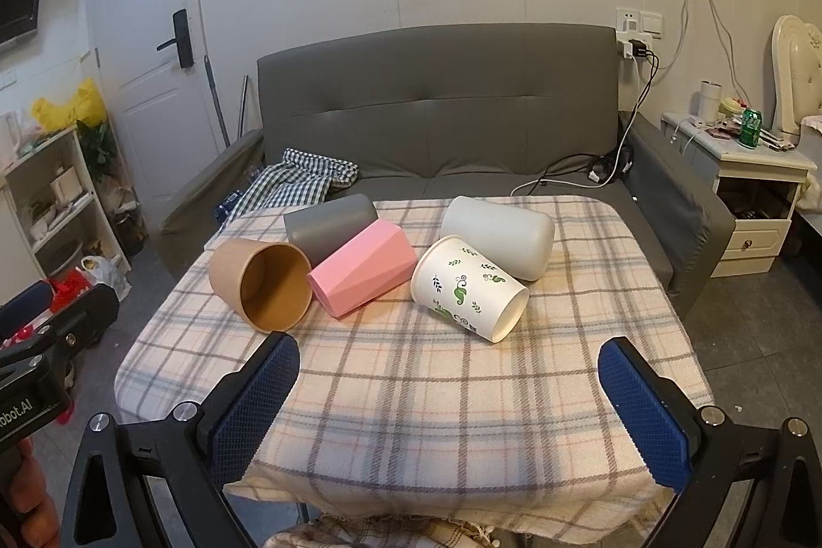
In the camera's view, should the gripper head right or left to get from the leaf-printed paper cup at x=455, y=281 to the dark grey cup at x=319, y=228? Left.
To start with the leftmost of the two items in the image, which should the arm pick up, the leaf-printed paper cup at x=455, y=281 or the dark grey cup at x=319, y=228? The dark grey cup.
